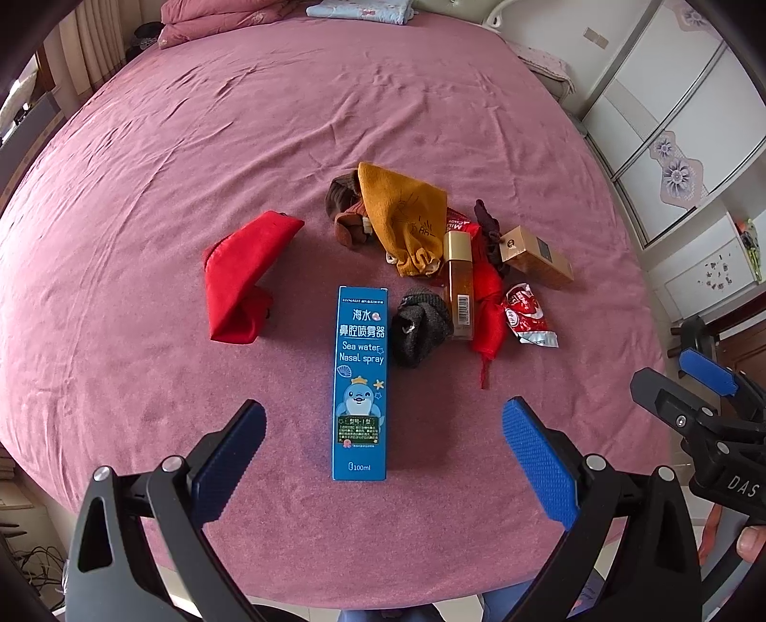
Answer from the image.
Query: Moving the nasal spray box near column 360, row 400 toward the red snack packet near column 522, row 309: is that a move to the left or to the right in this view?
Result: Right.
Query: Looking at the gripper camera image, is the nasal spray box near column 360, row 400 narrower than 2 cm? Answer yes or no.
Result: No.
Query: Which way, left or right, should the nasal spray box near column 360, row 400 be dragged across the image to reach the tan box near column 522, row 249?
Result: Right.
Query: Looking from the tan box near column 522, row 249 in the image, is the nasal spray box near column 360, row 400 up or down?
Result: Down.
